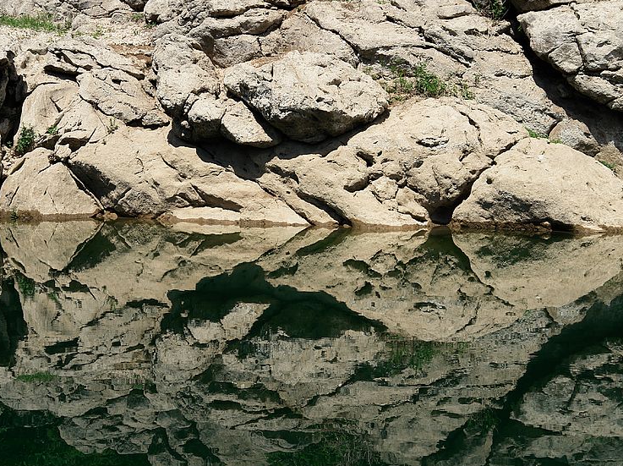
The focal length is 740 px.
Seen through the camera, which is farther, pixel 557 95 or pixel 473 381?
pixel 557 95

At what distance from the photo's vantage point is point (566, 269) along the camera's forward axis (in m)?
11.7

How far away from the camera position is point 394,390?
6.29 meters

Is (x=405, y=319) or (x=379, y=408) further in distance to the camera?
(x=405, y=319)

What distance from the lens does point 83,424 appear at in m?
5.64

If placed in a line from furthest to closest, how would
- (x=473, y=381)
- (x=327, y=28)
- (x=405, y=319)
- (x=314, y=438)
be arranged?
(x=327, y=28), (x=405, y=319), (x=473, y=381), (x=314, y=438)

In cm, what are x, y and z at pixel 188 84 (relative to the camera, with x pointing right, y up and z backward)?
(-302, 365, -1847)

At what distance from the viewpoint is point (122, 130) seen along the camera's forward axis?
62.3 ft

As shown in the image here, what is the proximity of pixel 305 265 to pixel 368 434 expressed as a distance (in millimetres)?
7202

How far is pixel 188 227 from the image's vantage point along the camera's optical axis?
17.5 m

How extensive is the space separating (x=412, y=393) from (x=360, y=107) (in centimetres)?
1228

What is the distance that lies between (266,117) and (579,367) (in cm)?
1210

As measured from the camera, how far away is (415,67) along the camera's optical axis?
19.4 m

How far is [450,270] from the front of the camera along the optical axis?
470 inches

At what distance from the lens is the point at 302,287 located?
422 inches

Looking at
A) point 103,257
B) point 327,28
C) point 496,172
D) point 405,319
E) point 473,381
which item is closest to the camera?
point 473,381

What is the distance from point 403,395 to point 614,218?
37.9ft

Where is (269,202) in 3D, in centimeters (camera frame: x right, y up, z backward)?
(-103, 74, -1807)

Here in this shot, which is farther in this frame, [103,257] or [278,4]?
[278,4]

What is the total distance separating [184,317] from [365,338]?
2.36 metres

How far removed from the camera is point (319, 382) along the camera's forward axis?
6.50 meters

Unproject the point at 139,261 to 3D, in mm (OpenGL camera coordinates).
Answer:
(-2946, -495, -12800)

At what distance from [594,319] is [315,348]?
3382 millimetres
